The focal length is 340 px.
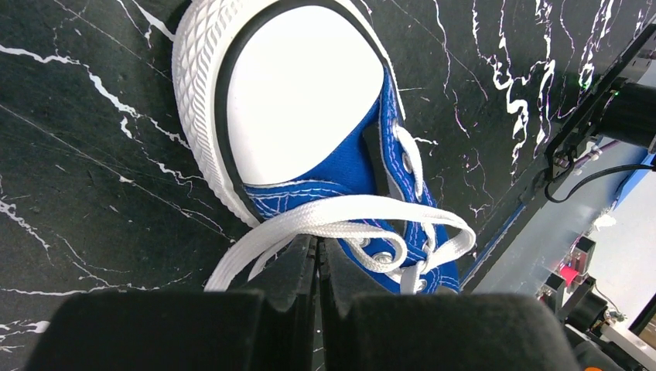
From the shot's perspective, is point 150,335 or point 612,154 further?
point 612,154

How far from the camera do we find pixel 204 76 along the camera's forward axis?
0.306 feet

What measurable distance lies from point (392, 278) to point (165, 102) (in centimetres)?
12.6

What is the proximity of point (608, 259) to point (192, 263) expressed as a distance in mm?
1152

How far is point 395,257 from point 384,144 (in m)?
0.054

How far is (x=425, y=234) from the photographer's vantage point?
6.20 inches

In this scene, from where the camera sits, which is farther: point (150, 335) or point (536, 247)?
point (536, 247)

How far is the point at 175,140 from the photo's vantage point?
128 mm

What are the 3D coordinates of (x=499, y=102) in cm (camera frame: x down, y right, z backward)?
(-6.7, 13.7, -25.7)

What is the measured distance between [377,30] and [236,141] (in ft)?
0.323

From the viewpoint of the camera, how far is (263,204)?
0.122 metres

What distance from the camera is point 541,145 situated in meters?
0.349

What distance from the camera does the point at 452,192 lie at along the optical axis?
0.920 feet

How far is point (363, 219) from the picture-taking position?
0.434ft

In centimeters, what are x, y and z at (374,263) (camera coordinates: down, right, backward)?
(3.3, 2.3, -14.8)

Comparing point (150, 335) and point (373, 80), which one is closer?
point (150, 335)

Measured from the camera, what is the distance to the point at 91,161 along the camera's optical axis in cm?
11.5

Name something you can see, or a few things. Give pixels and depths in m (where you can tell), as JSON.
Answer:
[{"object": "white toe cap", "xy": [302, 100], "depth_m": 0.106}, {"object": "white lace", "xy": [348, 210]}]
